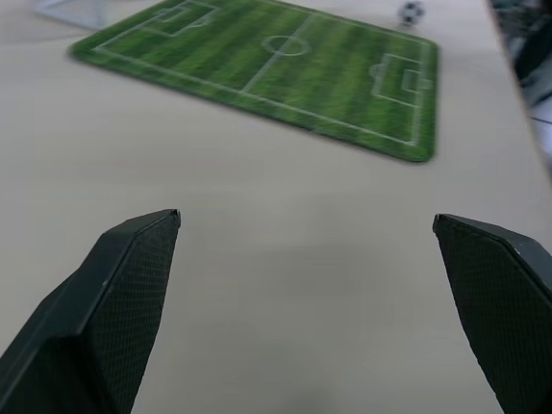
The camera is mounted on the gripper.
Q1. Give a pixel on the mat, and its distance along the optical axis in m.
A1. (270, 60), 0.277 m

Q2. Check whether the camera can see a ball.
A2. yes

